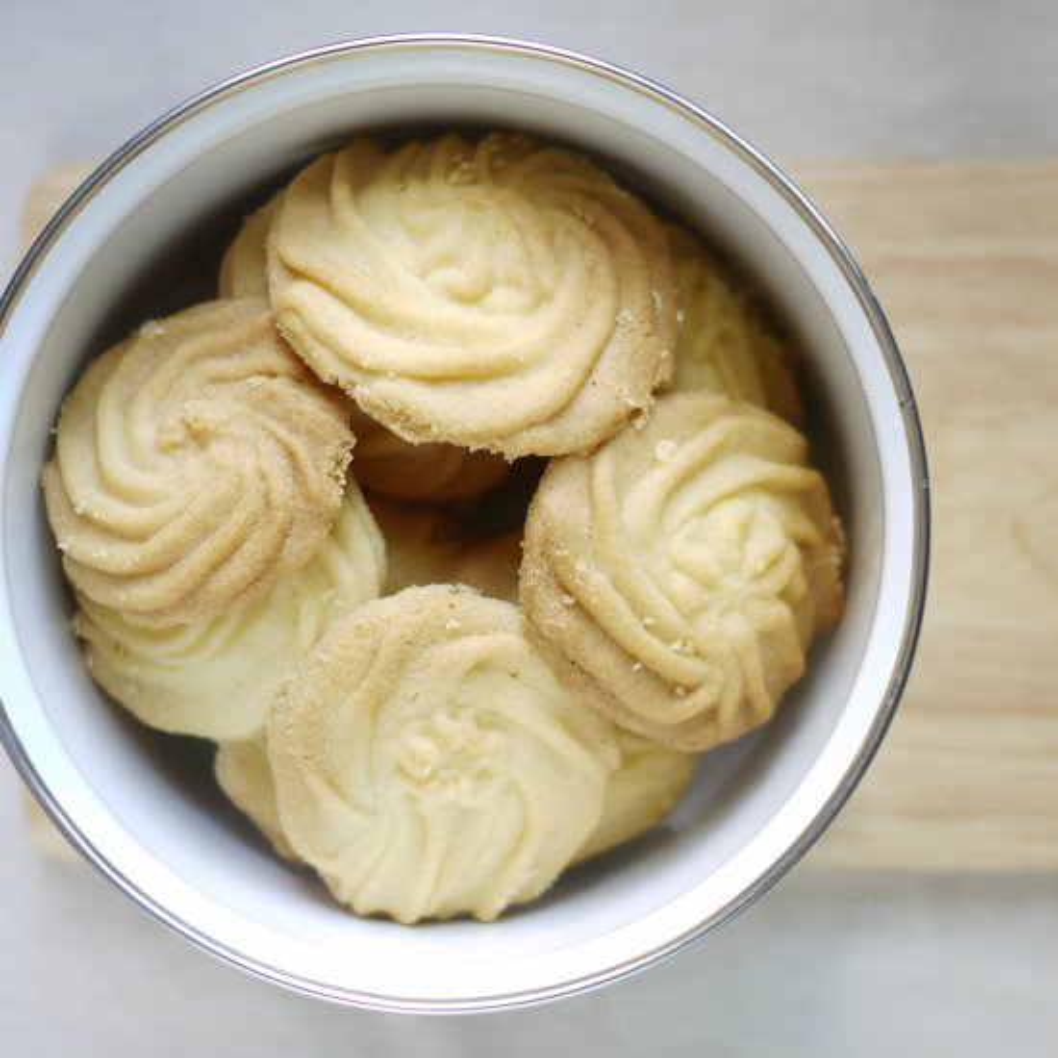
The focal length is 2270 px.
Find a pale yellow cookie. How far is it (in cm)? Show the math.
Pixel: (476, 293)
Edge pixels: (272, 235), (672, 347)
Size in the image = sqrt((672 - 272)**2 + (347 - 235)**2) = 415 px
Actual size ~ 5.6 cm
Distance from the camera = focal length * actual size / size in the image = 2270 * 5.6 / 415 = 30.6 cm
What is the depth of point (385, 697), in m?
0.311
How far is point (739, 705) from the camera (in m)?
0.310
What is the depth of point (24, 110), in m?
0.368
